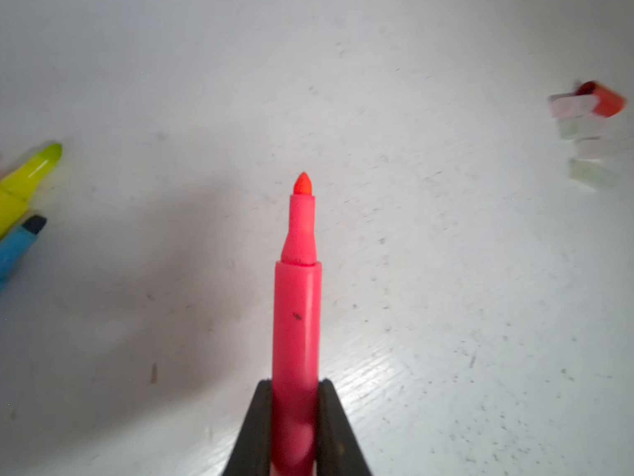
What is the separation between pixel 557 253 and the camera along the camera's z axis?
236mm

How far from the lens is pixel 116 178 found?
0.124 m

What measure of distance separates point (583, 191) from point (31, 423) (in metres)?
0.387

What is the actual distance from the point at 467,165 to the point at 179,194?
0.634ft

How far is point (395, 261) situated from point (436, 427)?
9.6cm

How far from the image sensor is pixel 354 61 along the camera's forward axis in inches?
7.17

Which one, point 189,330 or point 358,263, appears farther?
point 358,263

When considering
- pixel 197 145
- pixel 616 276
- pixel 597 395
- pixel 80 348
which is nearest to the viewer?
pixel 80 348

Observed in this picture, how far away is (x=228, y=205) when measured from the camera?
0.468 ft

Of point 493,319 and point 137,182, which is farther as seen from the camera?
point 493,319

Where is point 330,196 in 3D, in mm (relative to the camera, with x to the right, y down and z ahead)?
(7, -23, 166)

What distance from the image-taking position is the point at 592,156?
0.880ft

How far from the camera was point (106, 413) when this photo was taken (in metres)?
0.114

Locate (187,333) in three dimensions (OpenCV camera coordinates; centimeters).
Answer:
(-6.2, 4.2, 12.9)

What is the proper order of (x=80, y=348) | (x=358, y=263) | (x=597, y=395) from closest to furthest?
(x=80, y=348), (x=358, y=263), (x=597, y=395)

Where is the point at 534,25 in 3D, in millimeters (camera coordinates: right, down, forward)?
(188, -173, 259)

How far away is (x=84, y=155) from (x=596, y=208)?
37.3 cm

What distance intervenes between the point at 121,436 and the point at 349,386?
0.363 feet

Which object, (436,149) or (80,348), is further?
(436,149)

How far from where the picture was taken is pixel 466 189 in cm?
20.7

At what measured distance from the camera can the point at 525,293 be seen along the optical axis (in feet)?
0.716

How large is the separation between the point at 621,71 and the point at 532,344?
11.19 inches

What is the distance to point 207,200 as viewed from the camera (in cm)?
13.9
